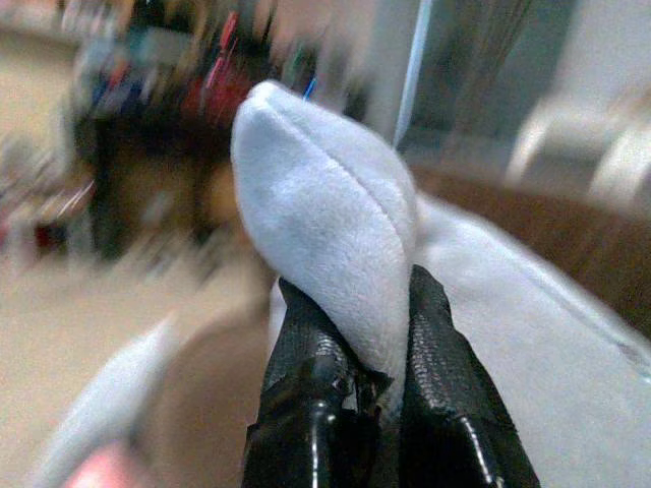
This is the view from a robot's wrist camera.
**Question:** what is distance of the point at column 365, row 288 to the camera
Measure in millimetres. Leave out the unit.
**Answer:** 64

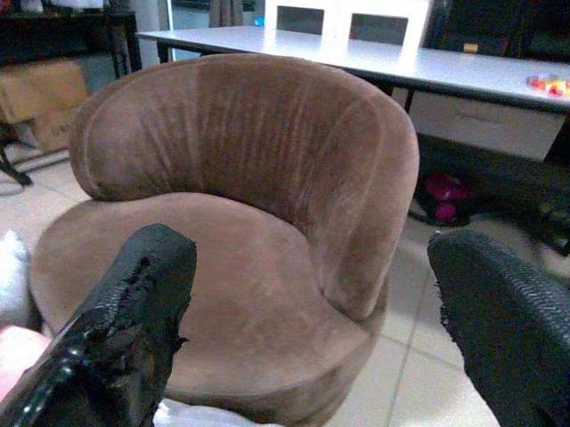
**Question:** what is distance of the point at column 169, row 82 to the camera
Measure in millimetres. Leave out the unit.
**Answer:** 941

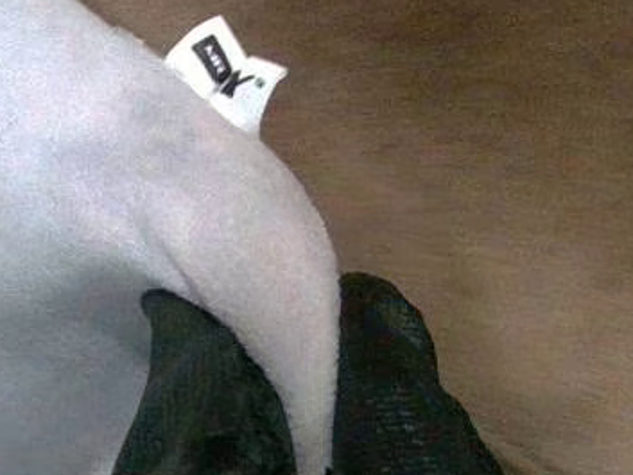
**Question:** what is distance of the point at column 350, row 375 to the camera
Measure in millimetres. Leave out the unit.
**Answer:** 68

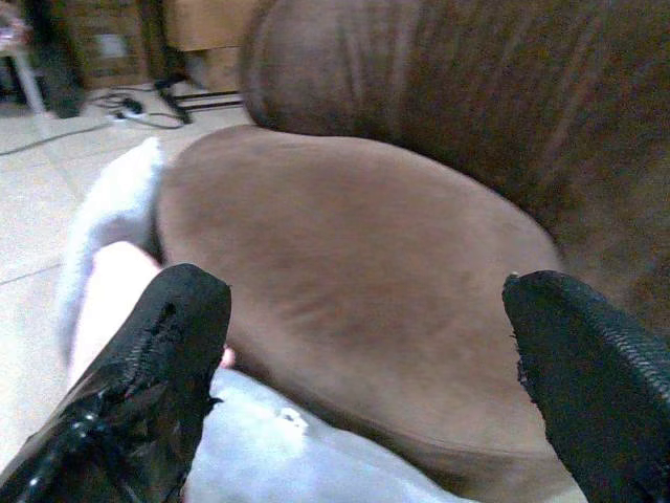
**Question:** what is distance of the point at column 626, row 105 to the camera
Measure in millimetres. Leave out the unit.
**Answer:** 533

